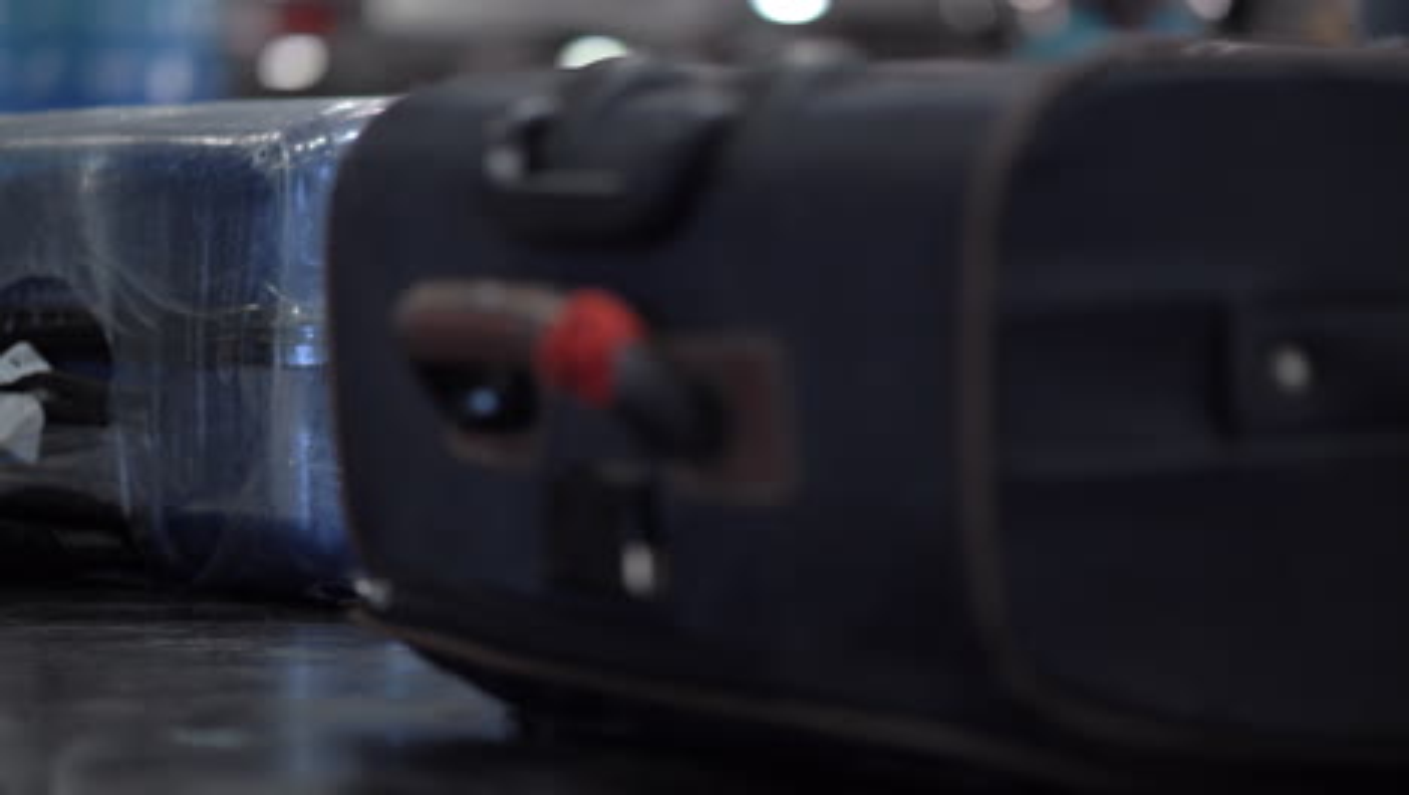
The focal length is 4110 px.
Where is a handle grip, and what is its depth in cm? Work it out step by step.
Location: (561, 356)
Opposite edges: (404, 296), (721, 417)
Span in the image = √((721 - 404)² + (417 - 296)²) = 339 px
Physical span ≈ 13.0 cm
Depth = focal length · physical span / span in the image = 4110 · 13.0 / 339 = 157.6 cm
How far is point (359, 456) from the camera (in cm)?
180.7
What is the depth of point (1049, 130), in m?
1.497
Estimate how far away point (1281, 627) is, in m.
1.541
